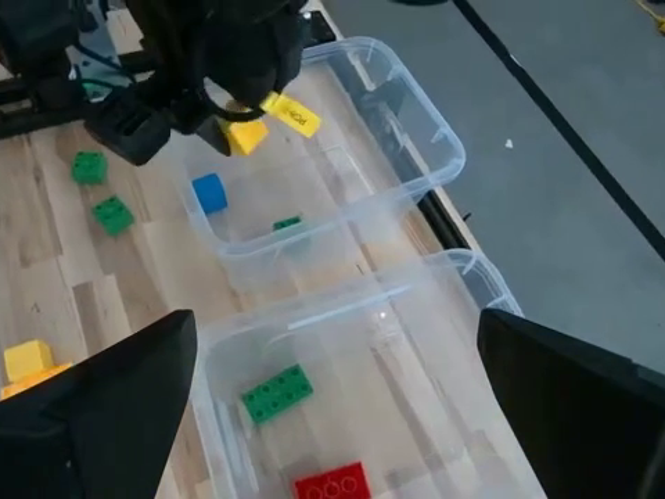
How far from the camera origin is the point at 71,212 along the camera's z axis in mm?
491

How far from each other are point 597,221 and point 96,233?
176.9 cm

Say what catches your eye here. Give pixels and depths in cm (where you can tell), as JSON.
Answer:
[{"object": "red block", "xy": [333, 487]}, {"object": "blue block", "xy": [208, 193]}, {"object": "green block", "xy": [275, 392], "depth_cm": 43.1}]

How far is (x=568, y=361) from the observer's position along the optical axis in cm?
7.9

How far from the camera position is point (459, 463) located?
0.448 metres

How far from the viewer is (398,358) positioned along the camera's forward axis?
484mm

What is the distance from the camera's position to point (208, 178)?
1.679ft

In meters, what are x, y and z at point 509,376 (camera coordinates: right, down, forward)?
(0.037, 0.026, 0.096)

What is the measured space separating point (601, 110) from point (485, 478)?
2032 millimetres

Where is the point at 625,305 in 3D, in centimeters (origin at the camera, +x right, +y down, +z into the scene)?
(99.1, 19.1, 159.3)

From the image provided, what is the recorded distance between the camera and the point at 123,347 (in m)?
0.080

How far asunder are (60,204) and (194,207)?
237 mm

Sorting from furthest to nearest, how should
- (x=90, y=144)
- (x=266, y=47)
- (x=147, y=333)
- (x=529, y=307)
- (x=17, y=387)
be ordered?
(x=529, y=307) → (x=90, y=144) → (x=17, y=387) → (x=266, y=47) → (x=147, y=333)

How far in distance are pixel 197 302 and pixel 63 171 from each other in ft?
0.773

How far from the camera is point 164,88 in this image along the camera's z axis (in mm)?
293

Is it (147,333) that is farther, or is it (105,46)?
(105,46)

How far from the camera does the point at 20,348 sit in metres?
0.397

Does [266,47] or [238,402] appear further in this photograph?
[238,402]
